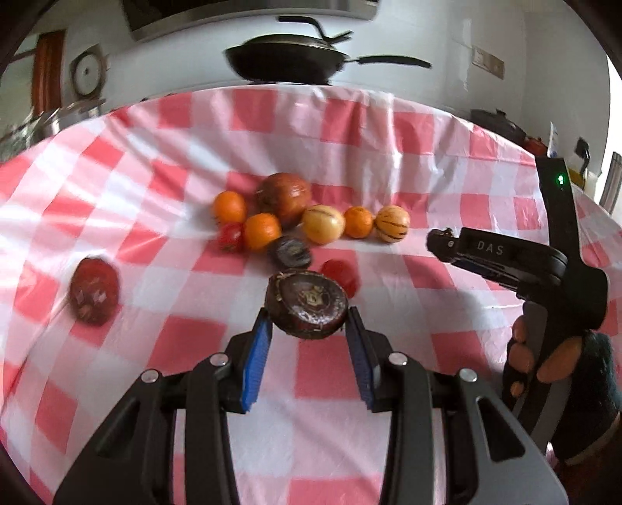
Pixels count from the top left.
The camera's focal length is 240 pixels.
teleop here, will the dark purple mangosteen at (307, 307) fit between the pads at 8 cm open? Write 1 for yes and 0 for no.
1
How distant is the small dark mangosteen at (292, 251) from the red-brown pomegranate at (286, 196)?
It's about 6.9 cm.
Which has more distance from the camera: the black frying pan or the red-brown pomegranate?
The black frying pan, it's more distant.
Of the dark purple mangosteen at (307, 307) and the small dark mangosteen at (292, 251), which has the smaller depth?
It looks like the dark purple mangosteen is nearer.
